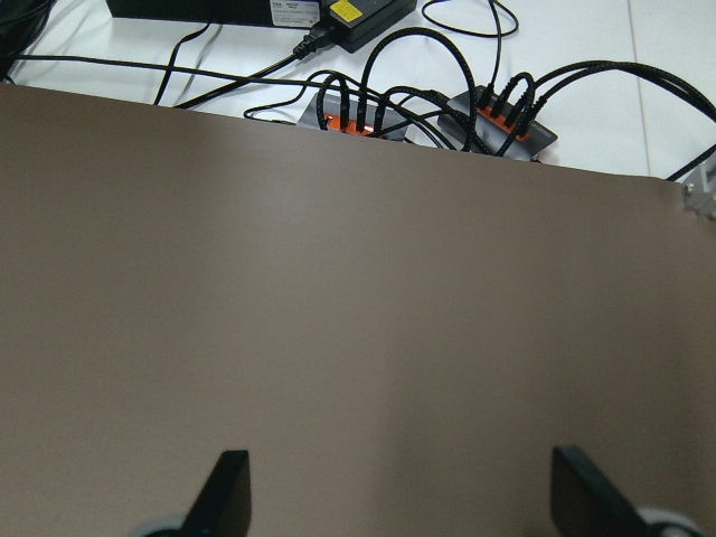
- Checking: how far is point x=649, y=128 from point x=495, y=351? [inches] Just the number.
= 12.6
- How far from the camera would you say point x=690, y=469 is? [inches] Just the number.
= 11.5
- Which is farther out, point x=46, y=45 or point x=495, y=351?
= point x=46, y=45
